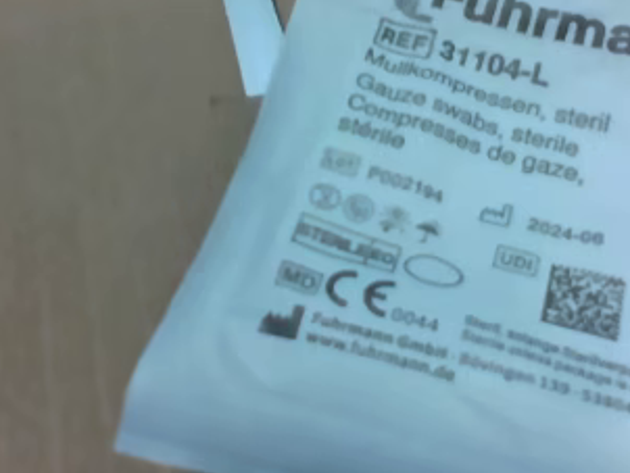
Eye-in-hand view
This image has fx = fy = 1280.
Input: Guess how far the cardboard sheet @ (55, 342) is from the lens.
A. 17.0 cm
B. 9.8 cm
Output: A. 17.0 cm
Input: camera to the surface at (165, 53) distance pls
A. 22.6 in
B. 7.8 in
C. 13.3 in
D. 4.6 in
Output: B. 7.8 in
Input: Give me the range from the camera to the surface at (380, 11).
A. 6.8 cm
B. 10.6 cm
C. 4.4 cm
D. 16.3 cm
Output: D. 16.3 cm
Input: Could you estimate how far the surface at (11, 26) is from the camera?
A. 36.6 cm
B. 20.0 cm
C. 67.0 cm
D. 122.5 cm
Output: B. 20.0 cm
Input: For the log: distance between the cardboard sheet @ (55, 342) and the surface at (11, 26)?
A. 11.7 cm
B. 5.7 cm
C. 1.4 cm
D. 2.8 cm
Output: B. 5.7 cm
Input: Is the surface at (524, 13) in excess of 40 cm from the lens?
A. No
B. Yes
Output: A. No
